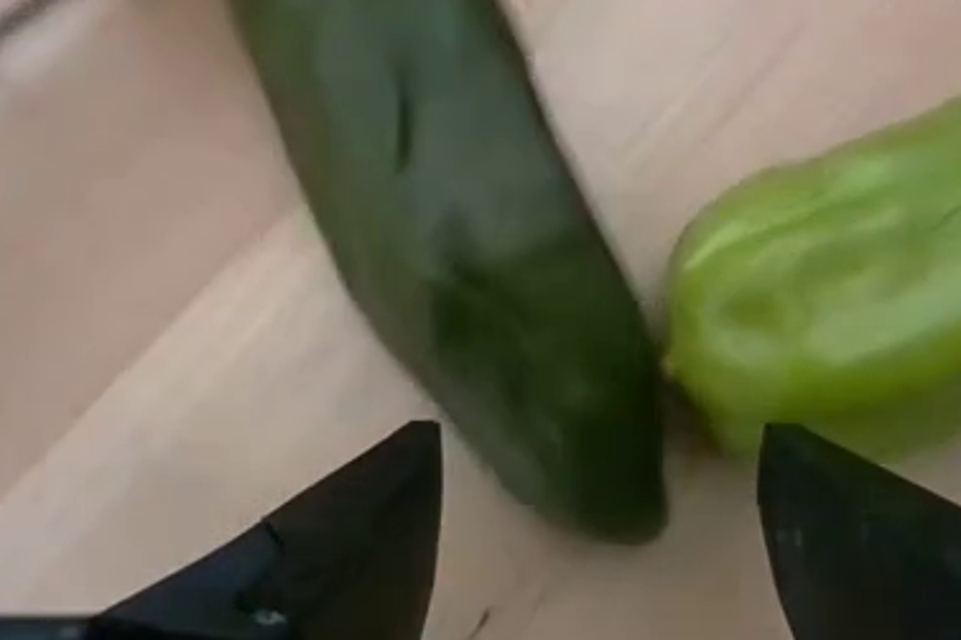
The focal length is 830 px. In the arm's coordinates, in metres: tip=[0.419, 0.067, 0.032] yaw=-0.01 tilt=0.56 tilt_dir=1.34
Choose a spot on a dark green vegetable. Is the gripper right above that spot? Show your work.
Dark green vegetable: at (470, 248)
Spot straight below the gripper: (555, 465)
Offset right in the image: about -0.013 m
Offset up in the image: about 0.031 m
Image right, in the arm's axes = (cos(yaw), sin(yaw)) = (cos(-0.01), sin(-0.01)) = (1.000, -0.010)
Image up, in the arm's axes = (-sin(yaw), cos(yaw)) = (0.010, 1.000)
Move = offset right * image right + offset up * image up = -0.013 * (1.000, -0.010) + 0.031 * (0.010, 1.000) = (-0.013, 0.031) m
Goal = tip + move = (0.419, 0.067) + (-0.013, 0.031) = (0.406, 0.098) m
Length of the move = sqrt((-0.013)^2 + 0.031^2) = 0.034 m
Lined up (within 0.02 m)? 0.034 >= 0.02, so no
